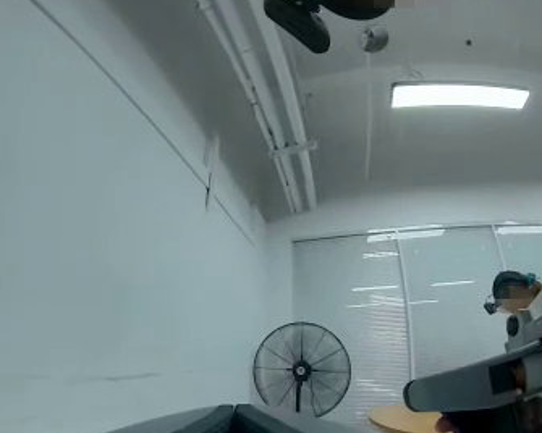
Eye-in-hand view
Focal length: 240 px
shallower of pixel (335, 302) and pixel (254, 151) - Pixel (335, 302).
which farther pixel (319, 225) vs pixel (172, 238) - Pixel (319, 225).
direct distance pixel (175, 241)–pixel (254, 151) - 1.7 metres.
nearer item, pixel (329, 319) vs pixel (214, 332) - Pixel (214, 332).
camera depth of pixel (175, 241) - 1.0 metres.
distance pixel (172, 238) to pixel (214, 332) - 0.6 metres.
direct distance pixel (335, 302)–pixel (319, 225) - 0.7 metres.
